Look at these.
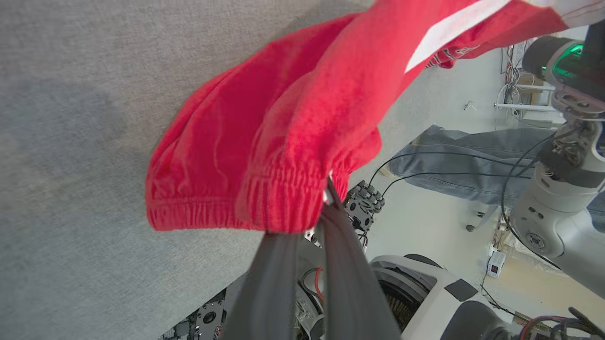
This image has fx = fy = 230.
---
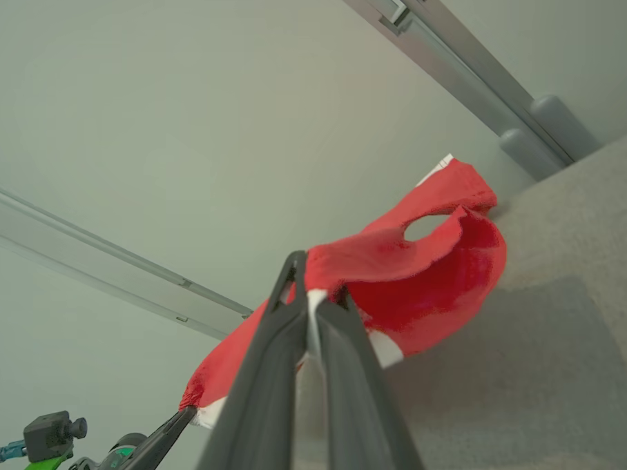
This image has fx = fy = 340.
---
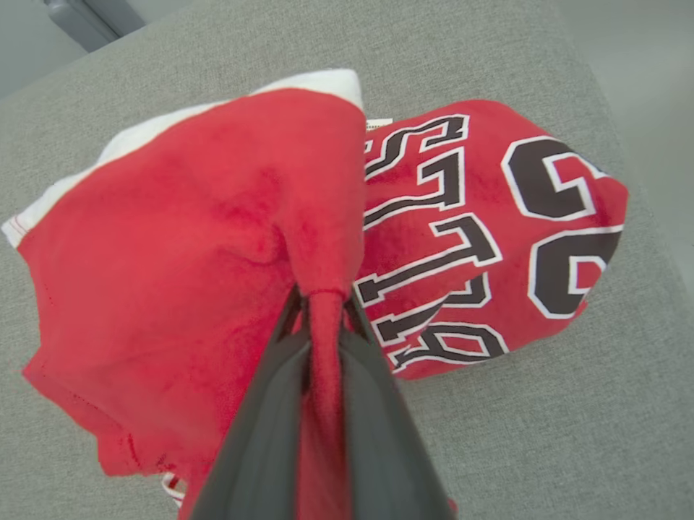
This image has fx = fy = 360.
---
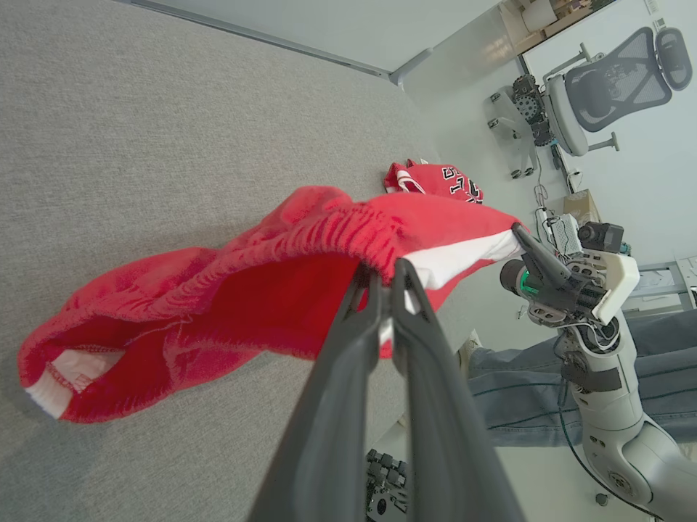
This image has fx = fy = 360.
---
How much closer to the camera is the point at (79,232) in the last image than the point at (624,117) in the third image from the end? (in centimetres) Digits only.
21.2
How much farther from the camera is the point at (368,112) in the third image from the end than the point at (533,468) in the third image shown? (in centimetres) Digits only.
35.3
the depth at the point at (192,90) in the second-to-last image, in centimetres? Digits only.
20.8
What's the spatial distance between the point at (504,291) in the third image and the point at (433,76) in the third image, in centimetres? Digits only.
11.5
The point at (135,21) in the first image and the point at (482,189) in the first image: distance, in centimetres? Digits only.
81.2
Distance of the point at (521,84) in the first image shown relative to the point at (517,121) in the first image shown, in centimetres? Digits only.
36.6
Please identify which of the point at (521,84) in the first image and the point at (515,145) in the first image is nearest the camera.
point at (515,145) in the first image
